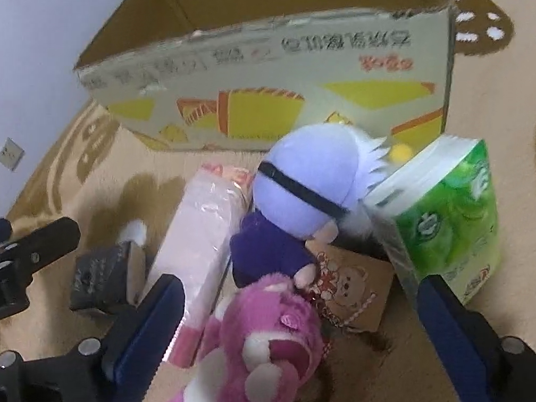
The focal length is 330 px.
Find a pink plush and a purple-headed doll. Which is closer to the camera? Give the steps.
Pink plush: at (249, 363), depth ≈ 12.2 cm
Purple-headed doll: at (302, 193), depth ≈ 15.6 cm
Depths: 12.2 < 15.6
Answer: pink plush
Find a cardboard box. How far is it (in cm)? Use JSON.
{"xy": [281, 60], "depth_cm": 15.0}
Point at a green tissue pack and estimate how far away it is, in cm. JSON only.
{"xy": [449, 219], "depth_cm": 11.6}
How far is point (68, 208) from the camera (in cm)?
28.3
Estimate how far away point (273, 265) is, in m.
0.162
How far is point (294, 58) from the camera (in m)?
0.148
